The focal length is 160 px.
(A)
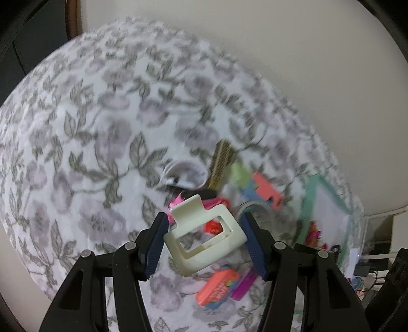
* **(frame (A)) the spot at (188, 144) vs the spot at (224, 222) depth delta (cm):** 13
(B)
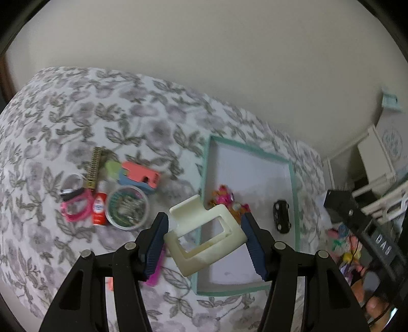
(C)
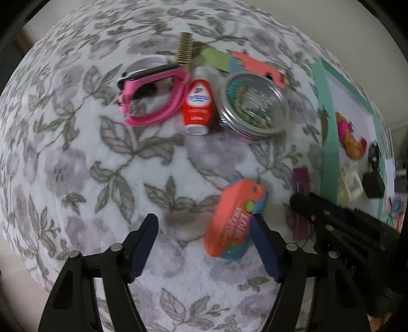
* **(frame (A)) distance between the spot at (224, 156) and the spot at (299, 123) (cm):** 27
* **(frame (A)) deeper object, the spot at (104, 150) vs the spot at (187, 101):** spot at (187, 101)
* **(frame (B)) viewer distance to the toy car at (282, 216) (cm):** 29
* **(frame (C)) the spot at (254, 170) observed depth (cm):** 15
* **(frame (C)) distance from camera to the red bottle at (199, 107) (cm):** 13
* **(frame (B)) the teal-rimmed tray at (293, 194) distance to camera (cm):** 34
